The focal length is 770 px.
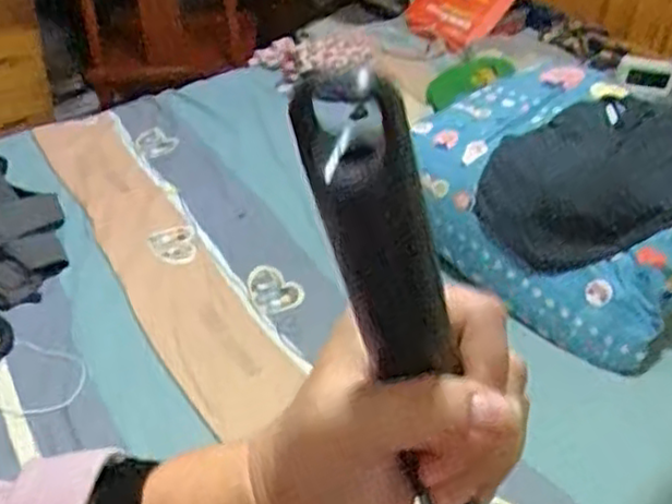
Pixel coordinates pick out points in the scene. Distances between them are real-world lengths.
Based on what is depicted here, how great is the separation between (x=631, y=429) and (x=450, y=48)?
4.405 ft

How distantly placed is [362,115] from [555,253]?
32.08 inches

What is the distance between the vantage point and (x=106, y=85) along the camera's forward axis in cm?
258.5

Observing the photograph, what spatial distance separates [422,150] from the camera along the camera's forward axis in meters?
1.445

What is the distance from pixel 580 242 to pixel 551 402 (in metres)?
0.281

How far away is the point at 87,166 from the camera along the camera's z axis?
67.69 inches

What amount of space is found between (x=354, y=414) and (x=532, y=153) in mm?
1198

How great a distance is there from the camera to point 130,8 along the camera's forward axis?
2452 millimetres

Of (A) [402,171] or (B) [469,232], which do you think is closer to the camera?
(A) [402,171]

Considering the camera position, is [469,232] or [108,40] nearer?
[469,232]

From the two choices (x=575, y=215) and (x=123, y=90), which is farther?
(x=123, y=90)

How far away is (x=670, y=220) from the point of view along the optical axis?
1.286m

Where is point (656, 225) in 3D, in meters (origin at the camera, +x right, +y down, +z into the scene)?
(0.531, -0.044, 1.291)

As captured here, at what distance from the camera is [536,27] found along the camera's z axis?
8.178 feet

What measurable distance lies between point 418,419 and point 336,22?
8.162 ft

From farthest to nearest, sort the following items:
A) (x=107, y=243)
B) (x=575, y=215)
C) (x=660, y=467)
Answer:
(x=107, y=243), (x=575, y=215), (x=660, y=467)

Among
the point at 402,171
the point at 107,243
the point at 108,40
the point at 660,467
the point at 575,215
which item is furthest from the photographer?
the point at 108,40

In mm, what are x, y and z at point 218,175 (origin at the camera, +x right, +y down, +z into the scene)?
(-247, -162, 1613)

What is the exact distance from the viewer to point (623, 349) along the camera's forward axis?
130.1cm

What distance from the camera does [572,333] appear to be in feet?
4.341

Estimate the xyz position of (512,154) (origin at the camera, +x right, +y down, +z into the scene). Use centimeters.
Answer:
(31.3, -17.4, 137.6)

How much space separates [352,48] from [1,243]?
1.148 m

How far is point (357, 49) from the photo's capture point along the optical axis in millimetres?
2199
